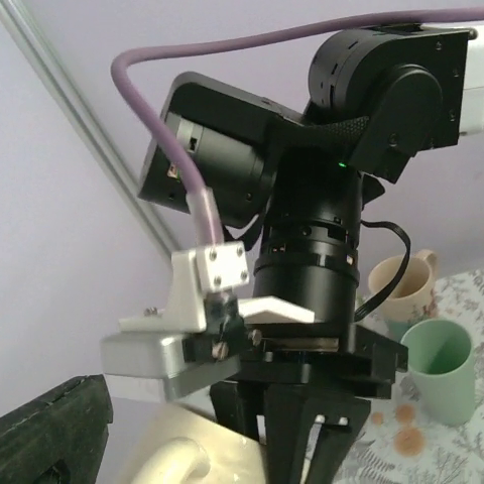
if the fingers only open to 0.04 m, is the mint-green tumbler too wide for them?
yes
Horizontal centring check: should the mint-green tumbler move left or right, with the camera held still?
left
Toward which side of the image, left or right, must the beige patterned mug move to be horizontally centred?
left
